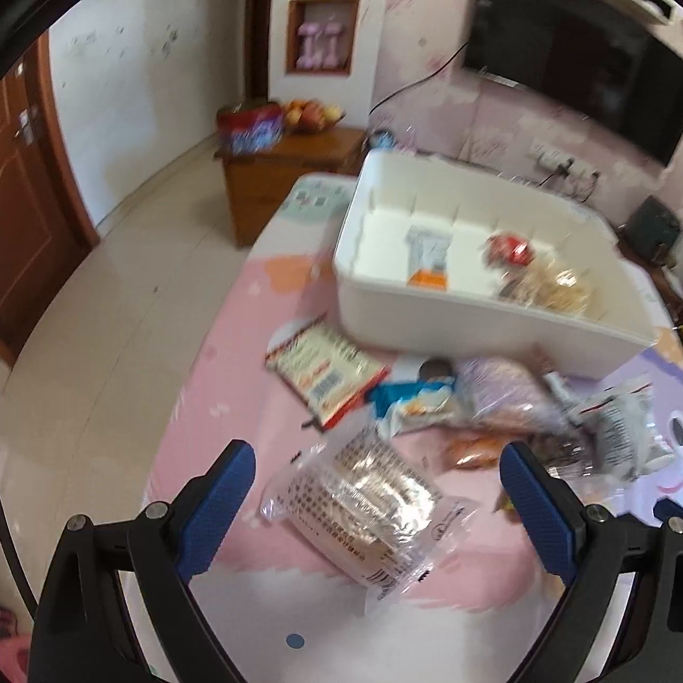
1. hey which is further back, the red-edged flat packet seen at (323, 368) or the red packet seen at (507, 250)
red packet
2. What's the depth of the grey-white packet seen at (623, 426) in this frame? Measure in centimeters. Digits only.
20.2
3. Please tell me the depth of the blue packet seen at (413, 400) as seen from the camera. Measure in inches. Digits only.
9.2
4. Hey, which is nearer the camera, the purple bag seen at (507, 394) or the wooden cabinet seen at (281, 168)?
purple bag
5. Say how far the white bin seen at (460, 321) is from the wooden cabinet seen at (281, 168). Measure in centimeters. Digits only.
101.4
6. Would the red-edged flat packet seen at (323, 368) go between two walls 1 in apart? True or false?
false
